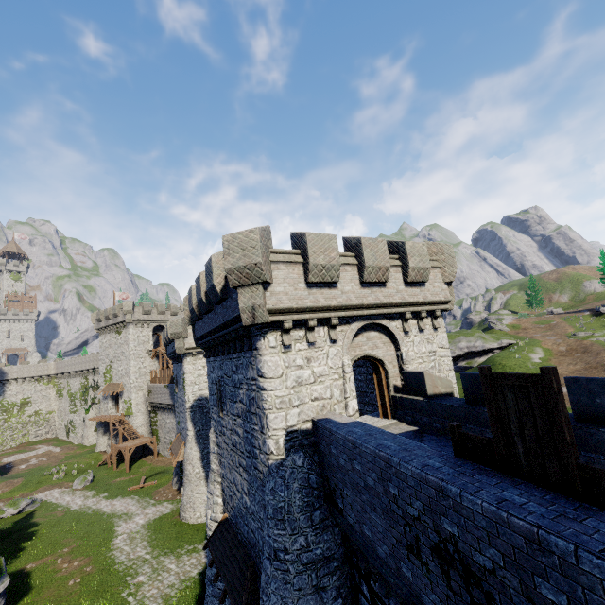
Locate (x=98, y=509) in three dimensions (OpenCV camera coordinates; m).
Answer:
(-19.95, 20.32, 29.62)

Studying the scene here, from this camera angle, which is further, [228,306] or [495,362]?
[495,362]

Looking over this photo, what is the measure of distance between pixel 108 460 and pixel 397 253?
1893 inches

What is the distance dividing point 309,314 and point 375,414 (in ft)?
21.1

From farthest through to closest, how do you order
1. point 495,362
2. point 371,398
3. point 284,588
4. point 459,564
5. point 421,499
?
point 495,362 > point 371,398 > point 284,588 > point 421,499 > point 459,564

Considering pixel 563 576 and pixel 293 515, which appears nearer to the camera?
pixel 563 576

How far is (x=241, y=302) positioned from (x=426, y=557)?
7.85m

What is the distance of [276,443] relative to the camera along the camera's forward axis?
10000 millimetres

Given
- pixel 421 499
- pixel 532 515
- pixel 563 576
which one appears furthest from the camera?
pixel 421 499

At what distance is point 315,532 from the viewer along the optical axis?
30.7 ft

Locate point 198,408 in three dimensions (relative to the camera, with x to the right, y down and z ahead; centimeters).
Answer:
(-941, 958, 2725)

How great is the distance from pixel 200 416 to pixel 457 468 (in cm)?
2586

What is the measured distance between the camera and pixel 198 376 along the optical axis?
27766 mm

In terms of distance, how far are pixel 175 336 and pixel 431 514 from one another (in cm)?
2591

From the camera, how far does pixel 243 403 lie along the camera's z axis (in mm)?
12297

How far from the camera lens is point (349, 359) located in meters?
11.8

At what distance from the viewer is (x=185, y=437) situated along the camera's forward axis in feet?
91.6

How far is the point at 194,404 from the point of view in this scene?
89.1 ft

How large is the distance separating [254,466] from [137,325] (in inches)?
1758

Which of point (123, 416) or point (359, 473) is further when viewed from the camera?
point (123, 416)

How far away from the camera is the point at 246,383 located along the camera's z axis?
11.9 m

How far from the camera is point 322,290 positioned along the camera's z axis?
37.3 feet

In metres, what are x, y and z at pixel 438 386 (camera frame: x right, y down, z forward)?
(5.09, 3.14, 11.35)
